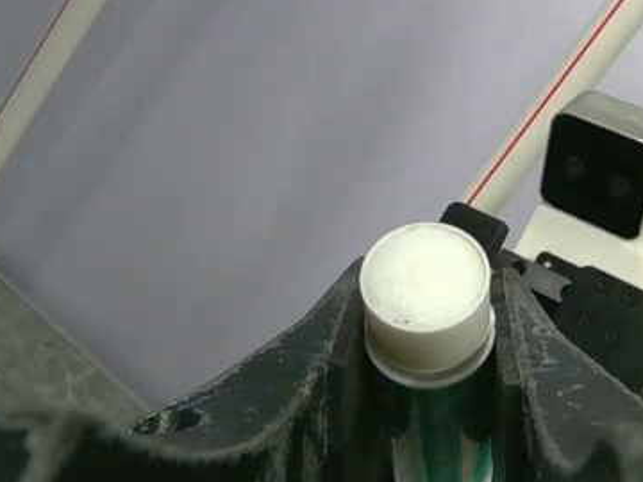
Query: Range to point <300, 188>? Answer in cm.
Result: 89.7 cm
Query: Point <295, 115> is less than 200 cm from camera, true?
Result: Yes
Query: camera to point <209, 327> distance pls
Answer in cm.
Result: 95.5 cm
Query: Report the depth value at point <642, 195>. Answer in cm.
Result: 24.9 cm
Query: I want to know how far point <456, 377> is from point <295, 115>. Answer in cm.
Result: 79.5 cm
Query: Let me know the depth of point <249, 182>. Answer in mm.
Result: 918 mm
